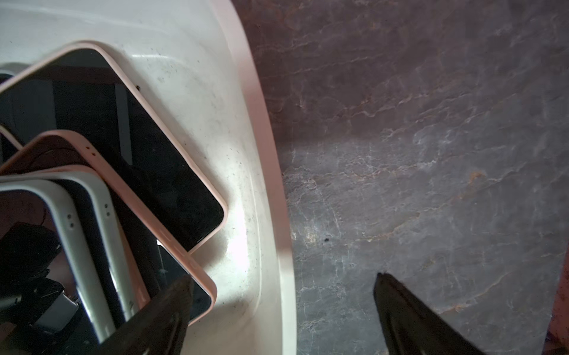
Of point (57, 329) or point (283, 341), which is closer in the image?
point (283, 341)

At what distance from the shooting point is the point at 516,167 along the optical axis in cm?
21.3

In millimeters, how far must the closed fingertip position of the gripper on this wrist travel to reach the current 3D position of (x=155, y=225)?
94

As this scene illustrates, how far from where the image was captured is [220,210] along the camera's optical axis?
167 millimetres

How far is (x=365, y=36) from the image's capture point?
16.7 cm

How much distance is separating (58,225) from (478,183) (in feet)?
1.110

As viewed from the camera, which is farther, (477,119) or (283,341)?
(477,119)

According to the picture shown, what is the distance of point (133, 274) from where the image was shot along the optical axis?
126 mm

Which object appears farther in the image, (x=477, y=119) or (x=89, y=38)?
(x=477, y=119)

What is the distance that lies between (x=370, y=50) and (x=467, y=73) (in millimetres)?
100

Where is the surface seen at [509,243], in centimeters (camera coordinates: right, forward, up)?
(26.6, 23.1, -7.5)

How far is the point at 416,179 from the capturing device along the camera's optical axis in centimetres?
19.9

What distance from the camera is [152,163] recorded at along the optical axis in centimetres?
15.0

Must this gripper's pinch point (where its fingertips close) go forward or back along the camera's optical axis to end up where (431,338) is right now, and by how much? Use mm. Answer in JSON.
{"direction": "back", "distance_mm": 34}

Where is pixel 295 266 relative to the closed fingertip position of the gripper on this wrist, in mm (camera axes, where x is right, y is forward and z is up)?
(14, 105, -35)

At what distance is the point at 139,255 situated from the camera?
0.427ft

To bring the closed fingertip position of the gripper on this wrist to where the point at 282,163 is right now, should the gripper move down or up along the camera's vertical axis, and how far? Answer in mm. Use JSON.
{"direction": "up", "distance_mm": 61}

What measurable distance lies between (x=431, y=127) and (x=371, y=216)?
0.323 ft

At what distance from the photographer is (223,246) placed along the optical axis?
18.2cm

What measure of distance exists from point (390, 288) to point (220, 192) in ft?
0.447

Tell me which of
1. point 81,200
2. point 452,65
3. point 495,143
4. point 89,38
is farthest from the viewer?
point 495,143

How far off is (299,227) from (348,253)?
61 millimetres

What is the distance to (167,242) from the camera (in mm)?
133

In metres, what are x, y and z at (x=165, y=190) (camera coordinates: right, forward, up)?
(-0.090, 0.156, -0.011)

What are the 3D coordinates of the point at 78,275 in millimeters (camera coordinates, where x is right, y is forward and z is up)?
(-106, 104, -49)

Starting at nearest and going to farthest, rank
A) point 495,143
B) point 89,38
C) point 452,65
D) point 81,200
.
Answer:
point 81,200 → point 89,38 → point 452,65 → point 495,143

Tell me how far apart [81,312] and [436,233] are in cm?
29.9
